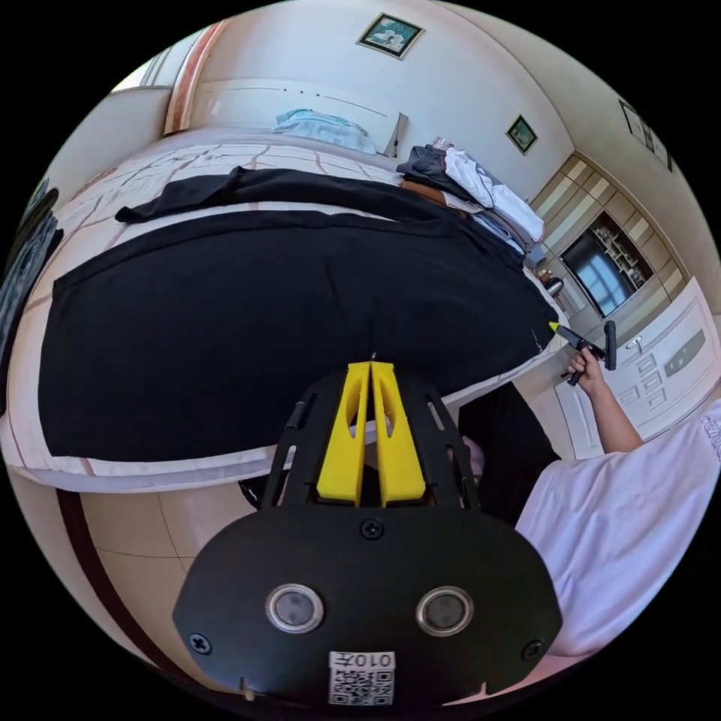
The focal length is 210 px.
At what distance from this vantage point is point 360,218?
256mm

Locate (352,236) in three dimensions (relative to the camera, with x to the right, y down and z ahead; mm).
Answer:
(-12, -159, 227)

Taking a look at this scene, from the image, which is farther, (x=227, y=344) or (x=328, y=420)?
(x=227, y=344)

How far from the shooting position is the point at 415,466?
0.068m

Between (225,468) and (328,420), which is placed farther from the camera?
(225,468)

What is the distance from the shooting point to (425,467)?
0.221ft

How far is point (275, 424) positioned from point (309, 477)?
0.089 metres

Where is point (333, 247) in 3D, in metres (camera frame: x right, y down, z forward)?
(-0.031, -0.129, 0.204)

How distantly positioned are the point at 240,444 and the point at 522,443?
0.534 meters

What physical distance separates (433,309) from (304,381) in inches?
6.71

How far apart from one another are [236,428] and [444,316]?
240mm

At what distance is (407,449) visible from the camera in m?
0.074

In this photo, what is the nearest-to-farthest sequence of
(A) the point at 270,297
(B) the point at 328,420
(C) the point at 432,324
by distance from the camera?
(B) the point at 328,420 → (A) the point at 270,297 → (C) the point at 432,324

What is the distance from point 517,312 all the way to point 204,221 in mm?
535

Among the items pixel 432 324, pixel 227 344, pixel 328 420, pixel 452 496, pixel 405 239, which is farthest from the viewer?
pixel 405 239

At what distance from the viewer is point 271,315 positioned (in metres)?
0.149

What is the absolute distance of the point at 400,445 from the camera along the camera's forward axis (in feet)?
0.247

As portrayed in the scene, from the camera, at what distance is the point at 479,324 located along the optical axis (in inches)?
10.75

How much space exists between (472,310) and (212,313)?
1.015 ft

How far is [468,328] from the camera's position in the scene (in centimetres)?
25.6

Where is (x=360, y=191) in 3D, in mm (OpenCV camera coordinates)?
(-2, -290, 275)

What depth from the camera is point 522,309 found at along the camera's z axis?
0.383 meters

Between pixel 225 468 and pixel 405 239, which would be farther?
pixel 405 239
